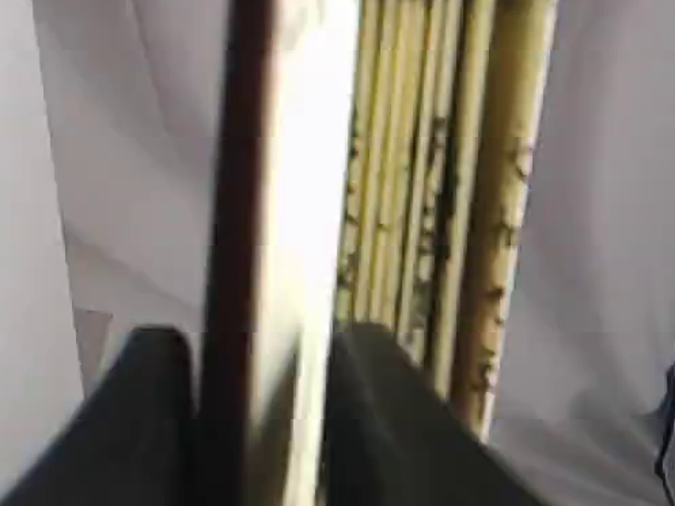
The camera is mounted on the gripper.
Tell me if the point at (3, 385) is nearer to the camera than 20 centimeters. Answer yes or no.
No.

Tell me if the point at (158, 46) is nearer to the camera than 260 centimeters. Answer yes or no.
Yes.

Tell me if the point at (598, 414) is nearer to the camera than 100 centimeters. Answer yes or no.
No.

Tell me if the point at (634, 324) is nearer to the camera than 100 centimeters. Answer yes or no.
No.

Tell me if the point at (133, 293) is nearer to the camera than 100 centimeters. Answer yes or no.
No.

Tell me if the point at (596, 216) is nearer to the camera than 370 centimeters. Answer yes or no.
Yes.

